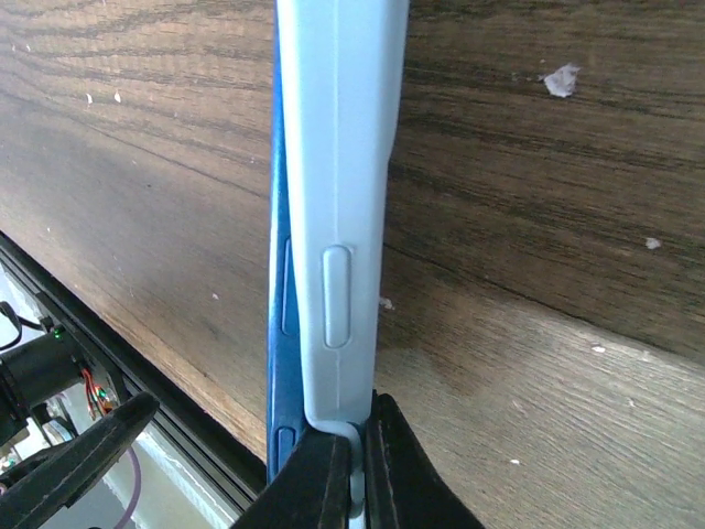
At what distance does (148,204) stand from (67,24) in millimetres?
89

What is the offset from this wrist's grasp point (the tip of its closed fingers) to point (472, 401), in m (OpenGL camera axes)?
(0.034, -0.006, -0.032)

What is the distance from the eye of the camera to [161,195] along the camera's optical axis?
206 millimetres

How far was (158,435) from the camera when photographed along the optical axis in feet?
1.317

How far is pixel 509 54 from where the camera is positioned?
0.084 m

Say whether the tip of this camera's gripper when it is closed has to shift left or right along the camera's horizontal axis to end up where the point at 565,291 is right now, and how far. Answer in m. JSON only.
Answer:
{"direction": "right", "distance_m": 0.046}

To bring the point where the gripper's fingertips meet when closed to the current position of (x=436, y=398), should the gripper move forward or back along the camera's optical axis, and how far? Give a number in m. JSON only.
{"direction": "forward", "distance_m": 0.041}

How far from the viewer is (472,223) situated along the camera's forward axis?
10.4 cm

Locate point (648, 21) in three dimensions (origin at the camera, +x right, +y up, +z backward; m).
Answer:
(0.048, 0.039, -0.069)

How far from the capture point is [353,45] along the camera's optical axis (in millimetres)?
45

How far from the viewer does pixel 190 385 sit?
0.953 ft

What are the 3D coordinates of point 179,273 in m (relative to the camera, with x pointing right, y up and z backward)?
(-0.092, -0.005, -0.229)

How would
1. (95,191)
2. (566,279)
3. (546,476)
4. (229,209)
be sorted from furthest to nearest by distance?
(95,191), (229,209), (546,476), (566,279)

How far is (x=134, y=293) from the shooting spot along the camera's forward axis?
290mm

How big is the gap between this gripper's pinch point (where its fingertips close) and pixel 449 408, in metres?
0.050

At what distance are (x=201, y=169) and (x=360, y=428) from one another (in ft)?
0.441

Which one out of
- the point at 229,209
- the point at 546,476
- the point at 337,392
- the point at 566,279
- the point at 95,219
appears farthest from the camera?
the point at 95,219

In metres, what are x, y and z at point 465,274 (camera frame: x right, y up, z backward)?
(0.030, -0.003, -0.111)

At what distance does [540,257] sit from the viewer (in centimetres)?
9.6

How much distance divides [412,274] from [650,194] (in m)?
0.060

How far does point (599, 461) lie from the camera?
106 millimetres

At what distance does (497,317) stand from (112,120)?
20.2 centimetres

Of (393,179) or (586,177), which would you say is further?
(393,179)

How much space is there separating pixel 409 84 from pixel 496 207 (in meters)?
0.035

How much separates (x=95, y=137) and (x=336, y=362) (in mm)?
230

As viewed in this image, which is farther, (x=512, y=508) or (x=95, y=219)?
(x=95, y=219)

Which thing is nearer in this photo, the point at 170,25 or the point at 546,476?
the point at 546,476
